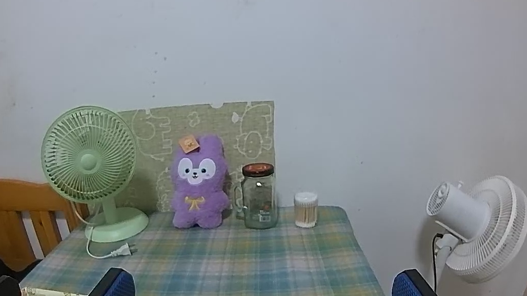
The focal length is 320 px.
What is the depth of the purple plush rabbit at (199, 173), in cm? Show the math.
Real size ≈ 22.3 cm
Endpoints: (199, 136), (201, 227)
Apparent size = √((201 − 199)² + (227 − 136)²) = 91 px
Depth = focal length × real size / apparent size = 320 × 22.3 / 91 = 78.4 cm
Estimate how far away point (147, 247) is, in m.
0.66
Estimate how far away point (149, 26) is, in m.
0.69
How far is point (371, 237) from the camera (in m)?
0.88
